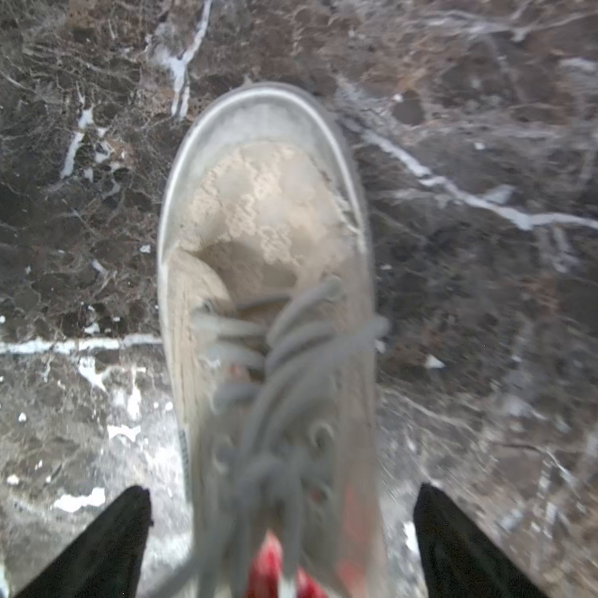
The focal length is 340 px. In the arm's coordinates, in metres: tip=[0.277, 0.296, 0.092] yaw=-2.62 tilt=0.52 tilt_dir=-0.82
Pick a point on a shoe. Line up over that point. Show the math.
Shoe: at (276, 258)
Spot straight below the gripper: (301, 419)
Gap right in the picture ≈ -0.008 m
Gap up in the picture ≈ 0.070 m
Picture right, in the arm's axes = (cos(yaw), sin(yaw)) = (cos(-2.62), sin(-2.62)) = (-0.867, -0.498)
Picture up, in the arm's axes = (-sin(yaw), cos(yaw)) = (0.498, -0.867)
Move = gap right * picture right + gap up * picture up = -0.008 * (-0.867, -0.498) + 0.070 * (0.498, -0.867) = (0.042, -0.057) m
Goal = tip + move = (0.277, 0.296) + (0.042, -0.057) = (0.319, 0.239) m
Distance to move = sqrt(0.042^2 + (-0.057)^2) = 0.071 m
Lined up to begin with (within 0.02 m)? 0.071 >= 0.02, so no
